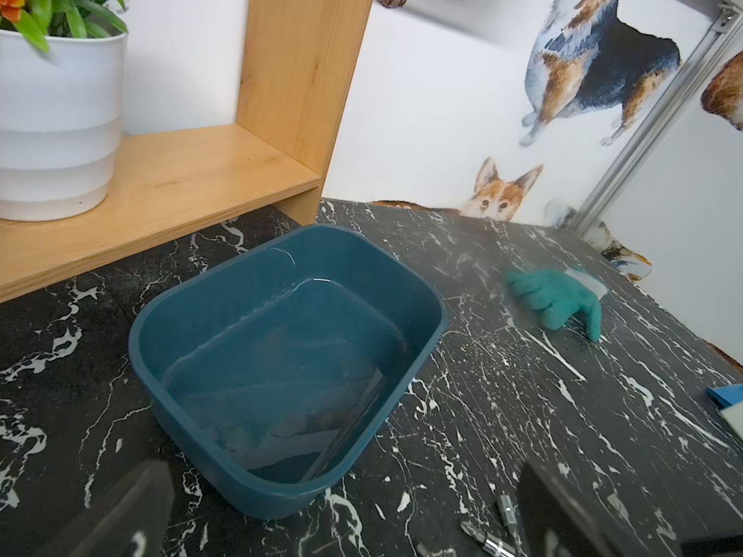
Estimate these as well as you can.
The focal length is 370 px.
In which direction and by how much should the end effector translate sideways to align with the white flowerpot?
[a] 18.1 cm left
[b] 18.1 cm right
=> a
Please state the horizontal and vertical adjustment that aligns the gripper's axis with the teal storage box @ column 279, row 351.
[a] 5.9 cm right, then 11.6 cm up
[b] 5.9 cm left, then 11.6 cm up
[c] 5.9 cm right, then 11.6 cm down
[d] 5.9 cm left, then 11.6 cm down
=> d
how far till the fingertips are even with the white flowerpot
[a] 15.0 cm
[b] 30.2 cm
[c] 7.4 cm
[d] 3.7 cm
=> a
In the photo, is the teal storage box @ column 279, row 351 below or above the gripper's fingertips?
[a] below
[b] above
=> b
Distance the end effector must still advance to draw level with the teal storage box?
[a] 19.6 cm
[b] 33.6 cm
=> a
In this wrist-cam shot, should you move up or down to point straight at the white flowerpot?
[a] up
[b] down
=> a
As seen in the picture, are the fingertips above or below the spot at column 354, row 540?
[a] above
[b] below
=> a
